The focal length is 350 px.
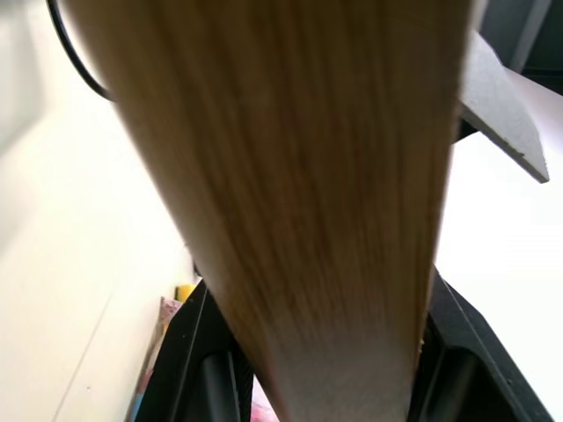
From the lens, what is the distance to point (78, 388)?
30.5cm

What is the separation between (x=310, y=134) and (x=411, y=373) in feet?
0.160

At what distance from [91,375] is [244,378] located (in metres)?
0.335

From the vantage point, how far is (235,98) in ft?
0.125

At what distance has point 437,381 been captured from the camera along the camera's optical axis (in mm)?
61

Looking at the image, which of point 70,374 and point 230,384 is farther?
point 70,374

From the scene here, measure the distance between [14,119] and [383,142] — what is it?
0.244 meters

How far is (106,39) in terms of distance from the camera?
0.112 ft

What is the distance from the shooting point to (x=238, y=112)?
3.9cm

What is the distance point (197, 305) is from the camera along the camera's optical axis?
7.1 centimetres

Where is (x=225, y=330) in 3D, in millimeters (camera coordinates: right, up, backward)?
(-10, -22, -65)

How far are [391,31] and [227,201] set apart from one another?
0.087 feet

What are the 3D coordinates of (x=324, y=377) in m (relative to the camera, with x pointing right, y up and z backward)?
(0.008, -0.030, -0.062)

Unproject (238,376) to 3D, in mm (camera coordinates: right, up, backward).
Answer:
(-7, -31, -64)

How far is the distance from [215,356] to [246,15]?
5.2cm

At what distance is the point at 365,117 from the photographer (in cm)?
3.9

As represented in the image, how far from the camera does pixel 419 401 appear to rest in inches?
2.53

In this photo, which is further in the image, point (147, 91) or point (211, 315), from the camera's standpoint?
point (211, 315)

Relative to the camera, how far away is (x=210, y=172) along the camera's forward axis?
1.68 inches

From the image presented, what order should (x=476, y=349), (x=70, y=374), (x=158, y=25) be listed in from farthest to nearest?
(x=70, y=374) → (x=476, y=349) → (x=158, y=25)

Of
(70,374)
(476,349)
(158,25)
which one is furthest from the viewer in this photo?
(70,374)

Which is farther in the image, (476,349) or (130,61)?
(476,349)
